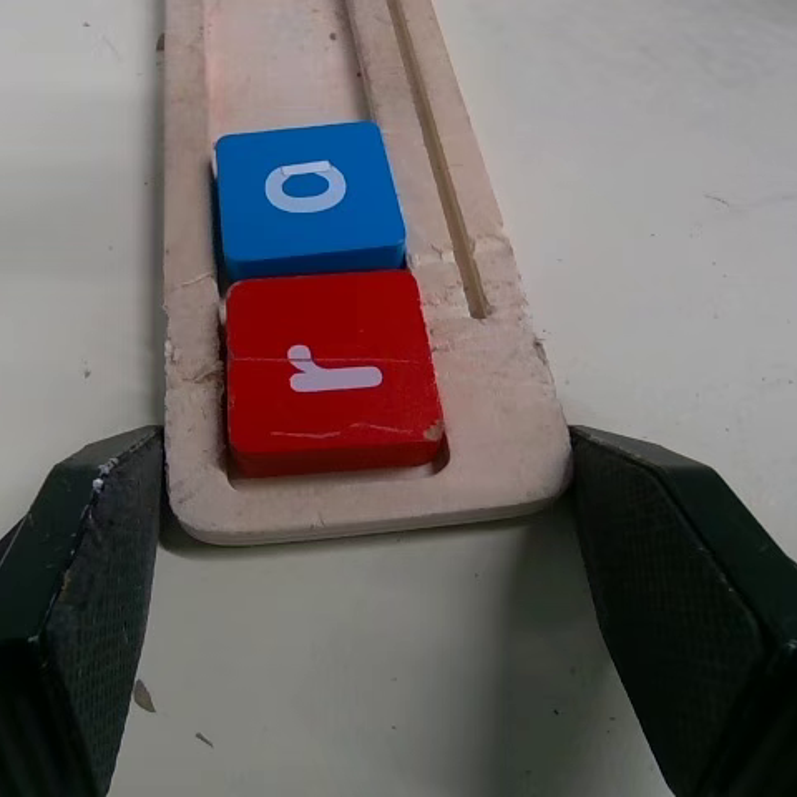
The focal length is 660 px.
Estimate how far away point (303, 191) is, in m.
0.108
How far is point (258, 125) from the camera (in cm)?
13.4
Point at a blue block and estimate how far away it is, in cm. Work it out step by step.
Position in the image: (309, 206)
Edge pixels: (219, 207), (396, 193)
Apparent size = √((396 - 219)² + (207 - 193)²) = 178 px
Physical size ≈ 2.9 cm
Depth = focal length × physical size / apparent size = 660 × 2.9 / 178 = 10.8 cm
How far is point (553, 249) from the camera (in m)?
0.120
